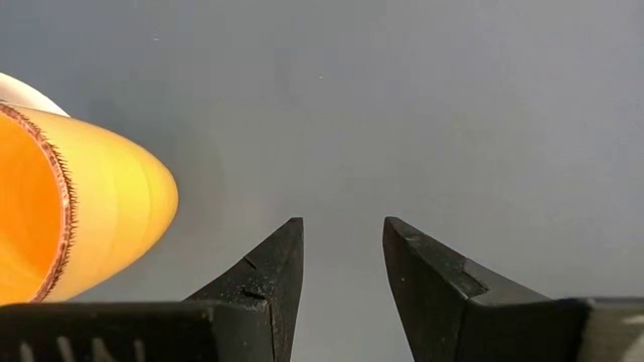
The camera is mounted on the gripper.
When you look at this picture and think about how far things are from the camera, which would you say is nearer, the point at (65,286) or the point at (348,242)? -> the point at (65,286)
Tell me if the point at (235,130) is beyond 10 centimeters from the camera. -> yes
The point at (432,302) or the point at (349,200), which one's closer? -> the point at (432,302)
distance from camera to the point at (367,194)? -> 21.1 centimeters
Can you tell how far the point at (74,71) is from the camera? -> 22.7 centimeters
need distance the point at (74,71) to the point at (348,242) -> 22.5 centimeters
